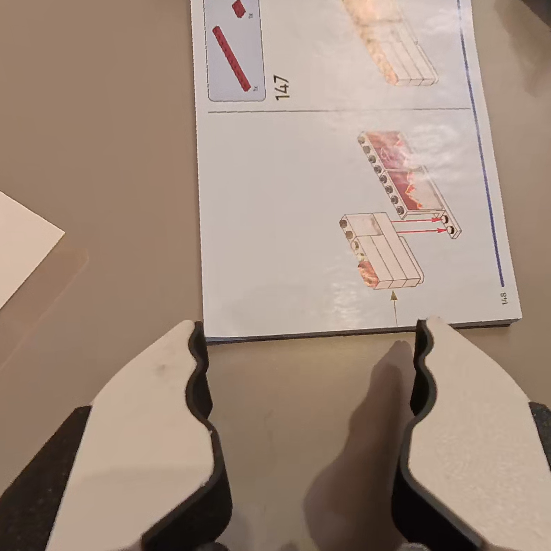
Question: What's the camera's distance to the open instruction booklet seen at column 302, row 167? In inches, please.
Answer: 6.8 in

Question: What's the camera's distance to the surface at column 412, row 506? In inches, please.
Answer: 2.4 in

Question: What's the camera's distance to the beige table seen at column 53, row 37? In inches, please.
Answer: 7.8 in

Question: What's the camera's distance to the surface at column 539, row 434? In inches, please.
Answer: 2.8 in

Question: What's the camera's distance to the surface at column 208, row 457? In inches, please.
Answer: 2.8 in

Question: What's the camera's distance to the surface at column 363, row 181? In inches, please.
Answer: 6.7 in

